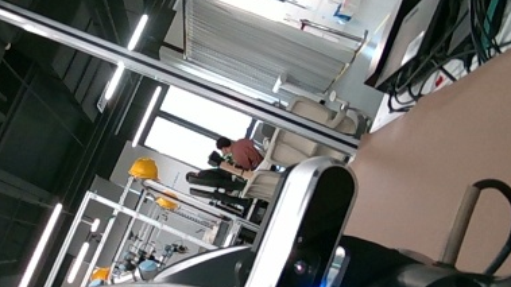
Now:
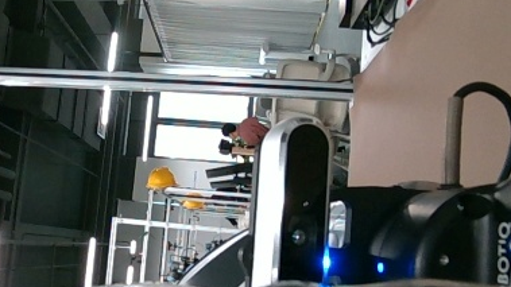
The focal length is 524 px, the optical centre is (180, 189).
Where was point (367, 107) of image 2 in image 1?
[367, 166]
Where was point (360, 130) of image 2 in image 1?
hidden
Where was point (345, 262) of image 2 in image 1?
out of view
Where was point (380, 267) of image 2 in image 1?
out of view
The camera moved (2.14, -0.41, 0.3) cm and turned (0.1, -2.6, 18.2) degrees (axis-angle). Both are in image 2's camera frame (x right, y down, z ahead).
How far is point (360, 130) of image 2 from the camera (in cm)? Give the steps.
In image 1: hidden, so can't triangulate
Estimated depth ≈ 119.6 cm
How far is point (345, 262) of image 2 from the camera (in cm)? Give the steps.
In image 1: out of view, so can't triangulate
Estimated depth ≈ 24.2 cm
